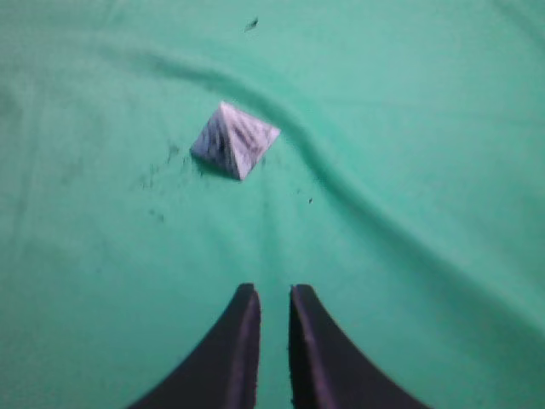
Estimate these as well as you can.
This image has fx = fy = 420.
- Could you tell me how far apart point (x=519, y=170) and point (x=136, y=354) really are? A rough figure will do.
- 32 cm
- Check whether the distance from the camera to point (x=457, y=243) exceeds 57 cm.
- No
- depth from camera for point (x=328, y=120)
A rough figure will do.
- 37 cm
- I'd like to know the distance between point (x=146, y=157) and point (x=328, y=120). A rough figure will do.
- 16 cm
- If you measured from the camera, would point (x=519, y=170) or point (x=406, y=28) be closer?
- Point (x=519, y=170)
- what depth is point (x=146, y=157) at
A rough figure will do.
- 37 cm
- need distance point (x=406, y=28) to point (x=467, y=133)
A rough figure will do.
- 13 cm
